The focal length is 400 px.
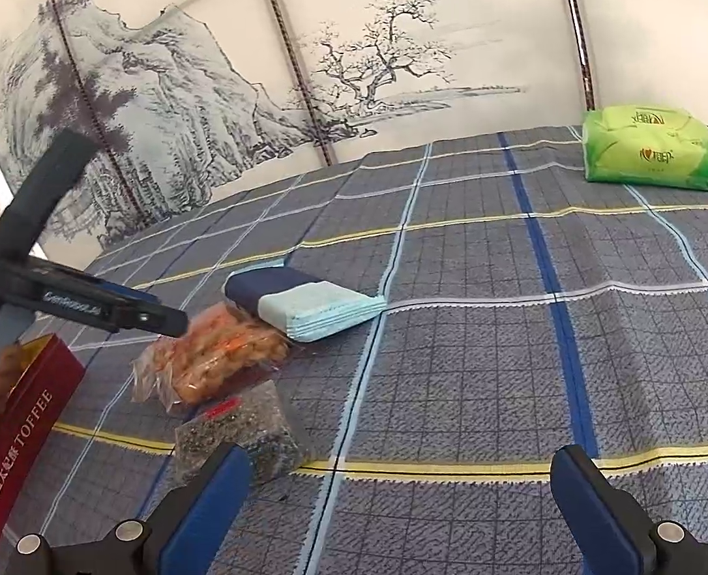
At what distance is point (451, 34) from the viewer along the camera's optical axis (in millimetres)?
568

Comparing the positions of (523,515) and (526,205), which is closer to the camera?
(523,515)

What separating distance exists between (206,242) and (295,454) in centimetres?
41.1

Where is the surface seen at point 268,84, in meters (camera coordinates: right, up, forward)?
(-0.171, 0.394, 0.696)

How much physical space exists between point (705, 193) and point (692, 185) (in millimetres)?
15

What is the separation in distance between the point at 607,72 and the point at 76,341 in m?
0.887

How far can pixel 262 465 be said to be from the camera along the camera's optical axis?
0.160 meters

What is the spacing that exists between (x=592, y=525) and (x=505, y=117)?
27.12 inches

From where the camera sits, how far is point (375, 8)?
0.573m

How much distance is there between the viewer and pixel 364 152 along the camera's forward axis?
0.736m

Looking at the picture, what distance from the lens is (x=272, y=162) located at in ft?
2.579

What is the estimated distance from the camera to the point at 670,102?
19.33 inches

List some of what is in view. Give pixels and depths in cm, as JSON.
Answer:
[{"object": "tablecloth", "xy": [526, 349], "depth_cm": 18.4}]

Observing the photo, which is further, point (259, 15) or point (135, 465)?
point (259, 15)

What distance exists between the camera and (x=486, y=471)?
13.8 centimetres

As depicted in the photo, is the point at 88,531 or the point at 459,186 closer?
the point at 88,531

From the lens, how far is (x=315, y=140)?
747 millimetres

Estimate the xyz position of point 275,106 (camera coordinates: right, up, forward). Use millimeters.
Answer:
(-158, 354, 720)
